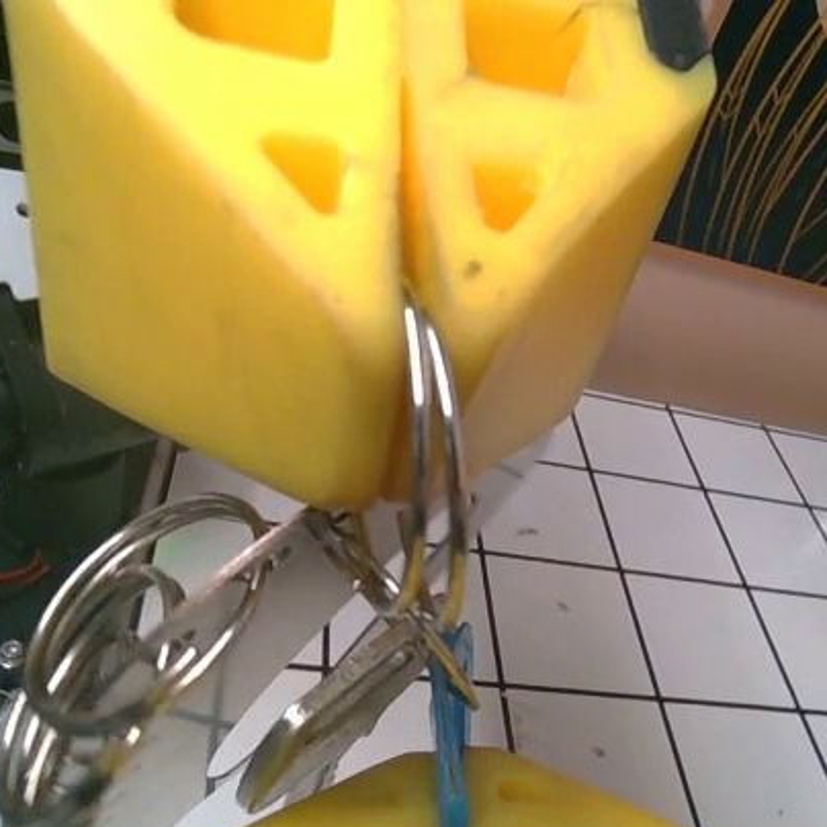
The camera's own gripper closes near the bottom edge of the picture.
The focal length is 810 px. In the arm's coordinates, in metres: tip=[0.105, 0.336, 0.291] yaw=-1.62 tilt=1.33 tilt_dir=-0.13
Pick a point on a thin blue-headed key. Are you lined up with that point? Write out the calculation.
Thin blue-headed key: pixel (449, 768)
Where the gripper would land if it went straight down: below the picture
Offset right in the picture ≈ -0.005 m
Offset up in the picture ≈ -0.005 m (as if seen from straight overhead; perspective puts the point's pixel above the landing spot)
Picture right, in the arm's axes = (cos(yaw), sin(yaw)) = (cos(-1.62), sin(-1.62)) = (-0.049, -0.999)
Picture up, in the arm's axes = (-sin(yaw), cos(yaw)) = (0.999, -0.049)
Move = offset right × picture right + offset up × picture up = -0.005 × (-0.049, -0.999) + (-0.005) × (0.999, -0.049) = (-0.005, 0.005) m
Target = tip + move = (0.105, 0.336) + (-0.005, 0.005) = (0.100, 0.341) m
Distance to move = √((-0.005)² + 0.005²) = 0.007 m
Lined up (within 0.02 m)? 0.007 < 0.02, so yes
